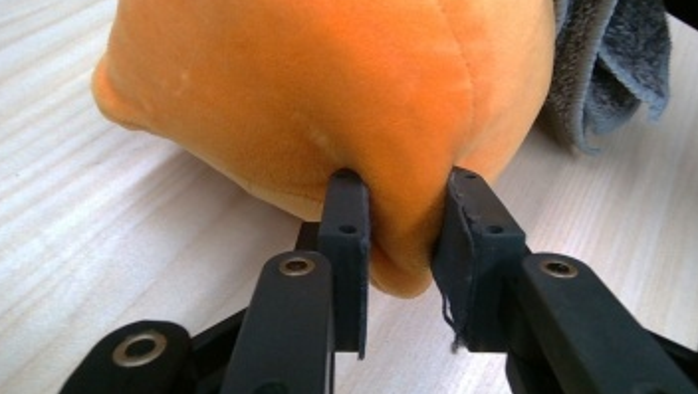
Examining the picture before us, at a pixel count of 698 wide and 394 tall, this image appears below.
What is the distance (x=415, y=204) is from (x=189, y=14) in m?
0.059

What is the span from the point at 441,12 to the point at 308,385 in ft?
0.213

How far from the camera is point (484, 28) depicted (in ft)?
0.303

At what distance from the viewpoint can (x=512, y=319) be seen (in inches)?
2.88

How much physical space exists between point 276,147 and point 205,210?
0.068 m

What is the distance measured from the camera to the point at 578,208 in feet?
0.628

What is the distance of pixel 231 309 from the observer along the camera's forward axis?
0.138 meters

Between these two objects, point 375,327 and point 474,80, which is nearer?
point 474,80

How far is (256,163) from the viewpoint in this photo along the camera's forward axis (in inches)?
3.98

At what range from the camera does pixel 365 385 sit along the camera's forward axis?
0.441 feet

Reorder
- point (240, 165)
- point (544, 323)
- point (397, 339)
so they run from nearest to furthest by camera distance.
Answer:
point (544, 323), point (240, 165), point (397, 339)

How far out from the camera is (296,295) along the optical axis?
0.209 feet

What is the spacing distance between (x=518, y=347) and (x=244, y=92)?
0.081 metres

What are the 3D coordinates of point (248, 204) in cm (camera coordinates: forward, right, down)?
(15.7, -3.6, 0.3)

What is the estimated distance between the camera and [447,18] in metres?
0.077

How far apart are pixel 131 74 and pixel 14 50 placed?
0.110m

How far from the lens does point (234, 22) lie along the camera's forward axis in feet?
0.270

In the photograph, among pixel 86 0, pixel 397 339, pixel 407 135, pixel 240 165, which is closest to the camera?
pixel 407 135

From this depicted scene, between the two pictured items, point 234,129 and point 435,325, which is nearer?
point 234,129

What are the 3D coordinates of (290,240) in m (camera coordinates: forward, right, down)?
(0.154, -0.021, 0.015)

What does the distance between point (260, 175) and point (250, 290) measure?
0.053 m

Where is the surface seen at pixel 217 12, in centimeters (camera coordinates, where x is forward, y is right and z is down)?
(8.1, -2.5, -3.5)

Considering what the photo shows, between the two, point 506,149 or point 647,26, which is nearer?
point 506,149
